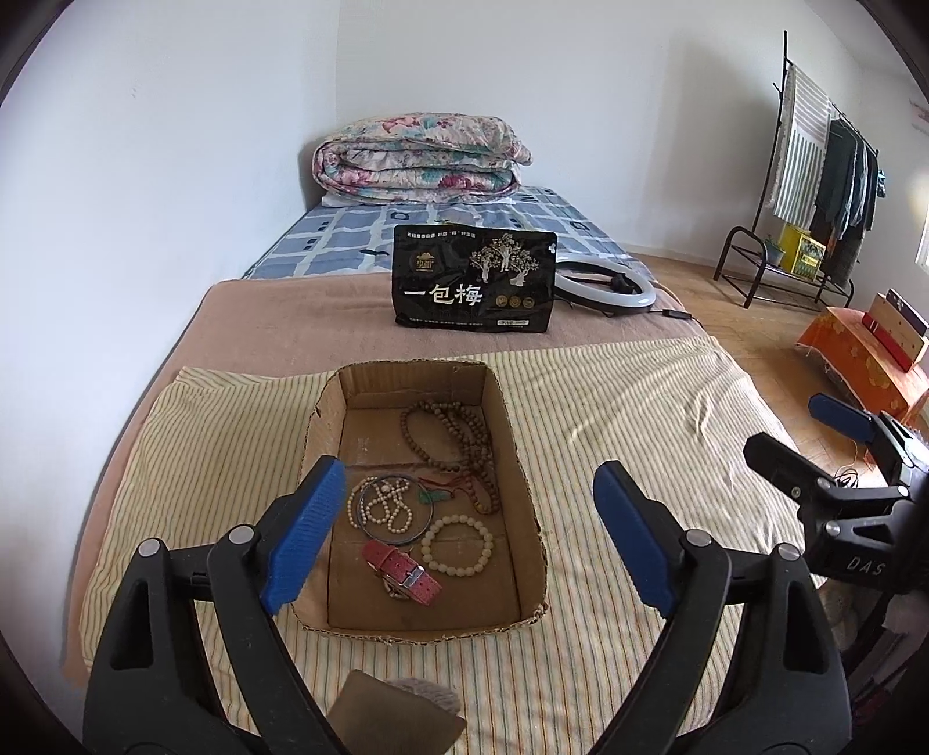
So how long's the black snack bag at pixel 456,276?
A) 23.5 cm
B) 14.1 cm
A
Teleop here, how wide is the black snack bag at pixel 456,276 so I can set the jaws?
A) 15.0 cm
B) 9.6 cm
A
Need depth of the clothes rack at pixel 749,255 from the camera.
A) 312.1 cm
B) 213.9 cm
C) 146.6 cm
C
distance from camera to the cardboard box at pixel 356,417?
A) 38.0 cm
B) 57.3 cm
A
